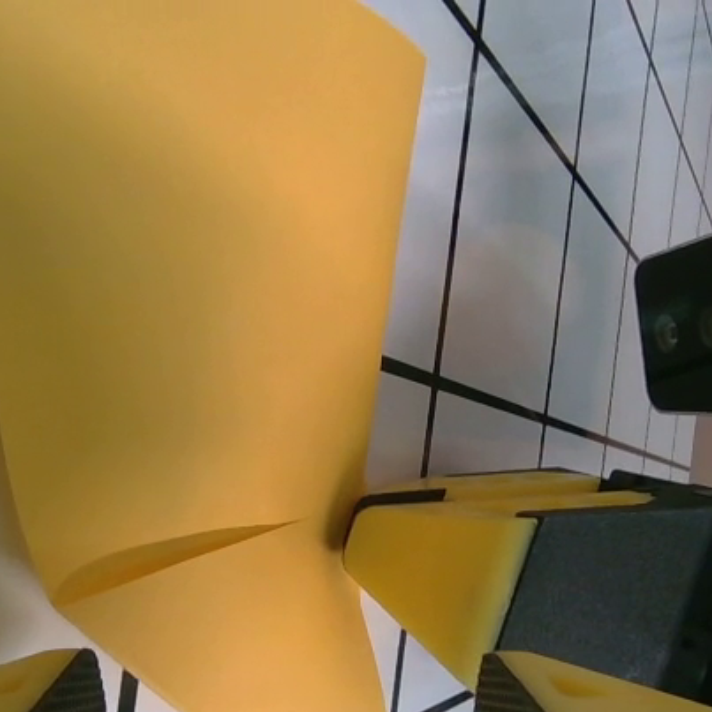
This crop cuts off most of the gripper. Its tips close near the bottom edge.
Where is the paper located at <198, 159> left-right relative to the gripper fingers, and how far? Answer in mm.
15 left

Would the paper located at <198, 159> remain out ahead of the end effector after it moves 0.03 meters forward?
yes

